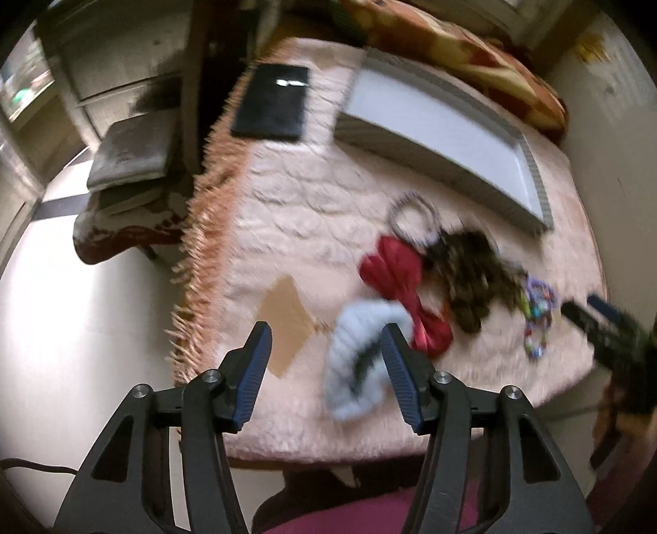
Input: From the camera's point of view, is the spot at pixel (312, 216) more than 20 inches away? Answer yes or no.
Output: No
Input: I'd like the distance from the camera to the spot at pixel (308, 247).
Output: Around 8 inches
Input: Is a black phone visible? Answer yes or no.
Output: Yes
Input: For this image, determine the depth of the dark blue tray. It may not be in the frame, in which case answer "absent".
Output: absent
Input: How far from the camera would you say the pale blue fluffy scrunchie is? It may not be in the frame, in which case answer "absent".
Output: Around 6 inches
